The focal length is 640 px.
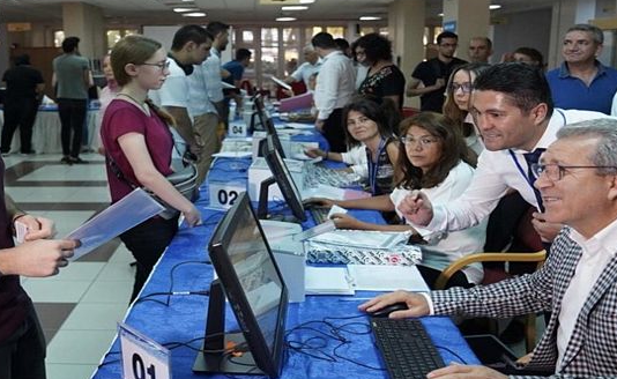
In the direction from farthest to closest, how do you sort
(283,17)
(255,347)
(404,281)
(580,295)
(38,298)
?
1. (283,17)
2. (38,298)
3. (404,281)
4. (580,295)
5. (255,347)

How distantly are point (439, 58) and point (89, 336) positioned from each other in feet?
17.9

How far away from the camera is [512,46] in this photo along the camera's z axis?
20.5m

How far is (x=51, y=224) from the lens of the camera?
141 centimetres

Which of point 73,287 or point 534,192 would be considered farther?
point 73,287

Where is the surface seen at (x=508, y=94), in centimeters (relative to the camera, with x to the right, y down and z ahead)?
(62, -30, 205)

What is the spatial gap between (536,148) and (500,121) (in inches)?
7.4

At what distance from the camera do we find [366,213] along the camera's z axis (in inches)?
118

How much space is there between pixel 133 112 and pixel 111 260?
2249 mm

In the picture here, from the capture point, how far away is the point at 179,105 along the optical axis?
485 cm

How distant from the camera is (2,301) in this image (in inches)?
51.7

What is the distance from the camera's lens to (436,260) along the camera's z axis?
267cm

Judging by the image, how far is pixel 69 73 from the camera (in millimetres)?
8261

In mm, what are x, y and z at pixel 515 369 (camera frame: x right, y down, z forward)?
(542, 471, 1701)

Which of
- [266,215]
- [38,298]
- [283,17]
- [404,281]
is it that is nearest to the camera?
[404,281]

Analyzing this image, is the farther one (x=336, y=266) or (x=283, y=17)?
(x=283, y=17)

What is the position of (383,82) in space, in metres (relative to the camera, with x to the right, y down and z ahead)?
(0.66, -0.95, 5.80)

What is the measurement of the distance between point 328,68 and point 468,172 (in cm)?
338

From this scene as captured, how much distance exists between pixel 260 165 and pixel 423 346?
1.77 metres

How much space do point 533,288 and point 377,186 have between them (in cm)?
171

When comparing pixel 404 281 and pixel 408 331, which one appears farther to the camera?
pixel 404 281

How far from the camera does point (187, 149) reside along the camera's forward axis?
12.1 ft

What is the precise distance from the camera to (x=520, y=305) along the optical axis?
1.82m
